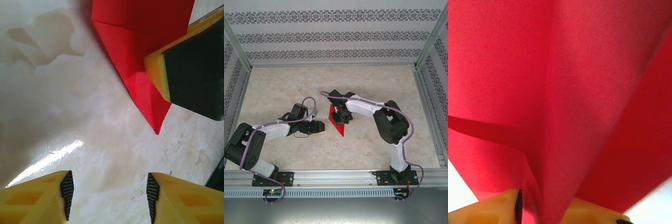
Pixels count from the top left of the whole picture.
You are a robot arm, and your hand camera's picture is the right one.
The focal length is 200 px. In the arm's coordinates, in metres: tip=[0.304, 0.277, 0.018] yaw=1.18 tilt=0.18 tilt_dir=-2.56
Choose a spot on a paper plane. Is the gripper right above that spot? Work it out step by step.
Paper plane: at (520, 76)
Spot straight below the gripper: (532, 197)
Gap right in the picture ≈ -0.007 m
Gap up in the picture ≈ 0.056 m
Picture right, in the arm's axes = (cos(yaw), sin(yaw)) = (cos(1.18), sin(1.18)) = (0.381, 0.925)
Picture up, in the arm's axes = (-sin(yaw), cos(yaw)) = (-0.925, 0.381)
Move = gap right · picture right + gap up · picture up = -0.007 · (0.381, 0.925) + 0.056 · (-0.925, 0.381) = (-0.054, 0.015) m
Goal = tip + move = (0.304, 0.277) + (-0.054, 0.015) = (0.250, 0.292) m
Length of the move = √((-0.054)² + 0.015²) = 0.056 m
Lined up (within 0.02 m)? 0.056 ≥ 0.02, so no
